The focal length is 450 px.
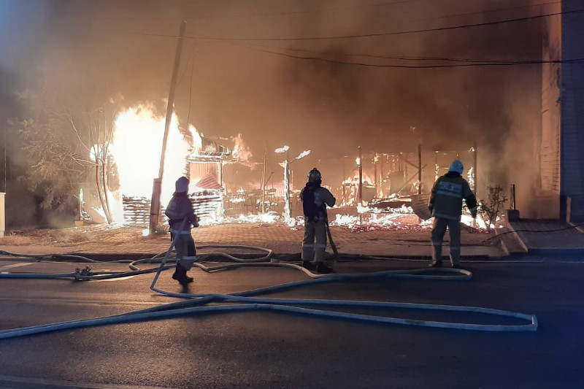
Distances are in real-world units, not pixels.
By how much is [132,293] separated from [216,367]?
2989 mm

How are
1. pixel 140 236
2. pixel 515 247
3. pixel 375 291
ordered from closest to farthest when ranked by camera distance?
pixel 375 291 → pixel 515 247 → pixel 140 236

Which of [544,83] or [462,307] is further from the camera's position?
[544,83]

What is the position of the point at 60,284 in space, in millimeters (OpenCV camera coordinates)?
(-3533, 1373, 6898)

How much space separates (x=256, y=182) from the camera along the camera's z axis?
35.0m

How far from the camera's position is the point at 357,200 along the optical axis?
23344 millimetres

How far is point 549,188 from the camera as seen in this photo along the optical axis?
41.1 ft

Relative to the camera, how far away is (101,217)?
17.6 meters

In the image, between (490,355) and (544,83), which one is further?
(544,83)

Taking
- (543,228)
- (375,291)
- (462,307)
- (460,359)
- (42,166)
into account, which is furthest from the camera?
(42,166)

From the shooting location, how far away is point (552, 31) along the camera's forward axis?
12.6 m

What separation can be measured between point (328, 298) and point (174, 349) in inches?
82.2

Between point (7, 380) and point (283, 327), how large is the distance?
2340 mm

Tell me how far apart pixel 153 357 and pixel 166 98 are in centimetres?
1421

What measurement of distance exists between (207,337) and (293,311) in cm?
103

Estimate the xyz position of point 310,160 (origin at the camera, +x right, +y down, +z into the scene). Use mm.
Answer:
(1222, -2252, 29609)

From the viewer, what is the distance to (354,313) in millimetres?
4785

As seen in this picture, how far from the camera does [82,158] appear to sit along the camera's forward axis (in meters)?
16.9

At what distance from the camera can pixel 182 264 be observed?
6.68 meters

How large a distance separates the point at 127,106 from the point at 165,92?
1.57 m

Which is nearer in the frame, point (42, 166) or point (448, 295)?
point (448, 295)

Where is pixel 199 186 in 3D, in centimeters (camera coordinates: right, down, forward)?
(-340, -30, 1659)

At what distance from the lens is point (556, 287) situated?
19.0 ft
